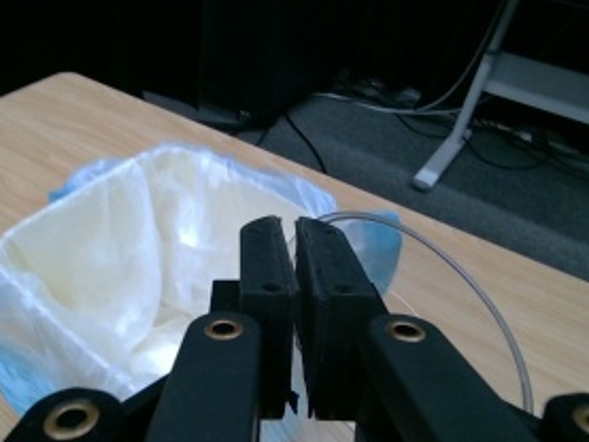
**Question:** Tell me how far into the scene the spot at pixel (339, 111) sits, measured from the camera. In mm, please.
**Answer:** Roughly 2045 millimetres

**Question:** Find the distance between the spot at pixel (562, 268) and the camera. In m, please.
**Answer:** Roughly 1.459 metres

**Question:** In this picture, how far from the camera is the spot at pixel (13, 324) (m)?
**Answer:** Roughly 0.227 metres

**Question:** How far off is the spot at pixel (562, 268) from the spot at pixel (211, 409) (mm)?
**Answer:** Roughly 1624 millimetres

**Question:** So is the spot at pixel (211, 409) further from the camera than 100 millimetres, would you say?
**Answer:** No

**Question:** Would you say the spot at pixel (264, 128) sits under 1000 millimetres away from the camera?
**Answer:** No

